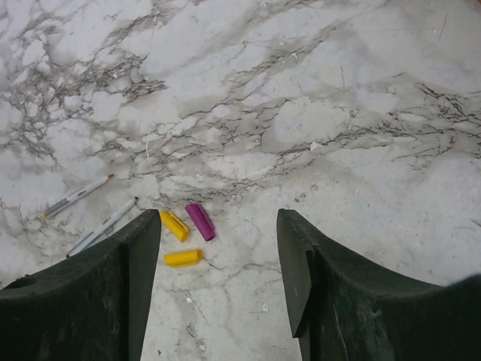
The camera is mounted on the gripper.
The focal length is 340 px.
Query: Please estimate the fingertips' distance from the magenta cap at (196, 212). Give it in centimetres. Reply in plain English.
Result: Something like 20 cm.
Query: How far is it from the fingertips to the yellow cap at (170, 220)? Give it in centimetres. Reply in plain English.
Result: My estimate: 22 cm.
